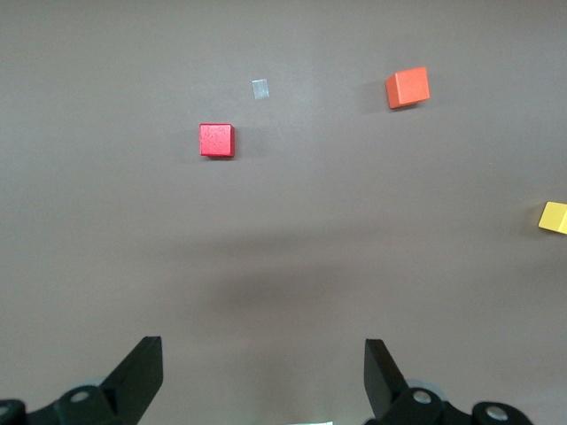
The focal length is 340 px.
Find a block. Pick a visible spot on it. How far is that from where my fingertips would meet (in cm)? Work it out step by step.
Where the fingertips would meet: at (264, 346), depth ≈ 16.4 cm
Block: at (406, 86), depth ≈ 53.9 cm
Forward = object depth - fingertip depth = 53.9 - 16.4 = 37.5 cm
Right of the fingertips ≈ 20.0 cm
Down from the fingertips ≈ -26.8 cm
Straight-line distance = sqrt(forward^2 + right^2 + down^2) = sqrt(37.5^2 + 20.0^2 + (-26.8)^2) = 50.2 cm
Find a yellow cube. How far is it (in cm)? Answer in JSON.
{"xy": [554, 217], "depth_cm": 60.6}
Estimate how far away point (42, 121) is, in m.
0.563
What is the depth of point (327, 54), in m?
0.566
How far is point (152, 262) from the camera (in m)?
0.611
